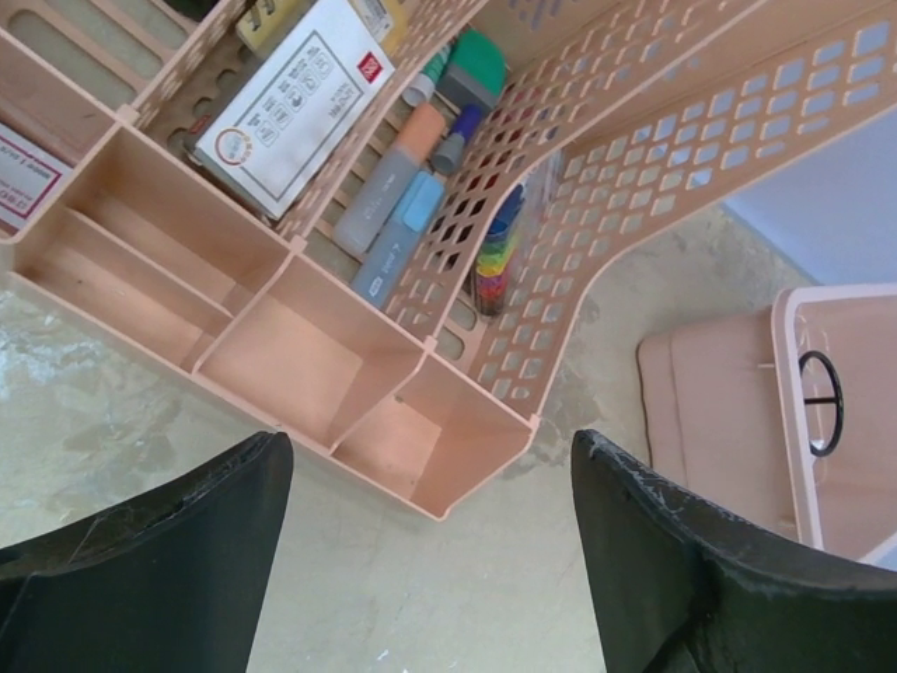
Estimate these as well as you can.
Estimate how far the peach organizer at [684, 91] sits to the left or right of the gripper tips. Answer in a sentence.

Relative to the jaws, the side-to-side position of the peach organizer is 15.9 centimeters to the right.

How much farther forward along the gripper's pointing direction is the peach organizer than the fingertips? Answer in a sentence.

The axial distance from the jaws to the peach organizer is 31.4 centimeters.

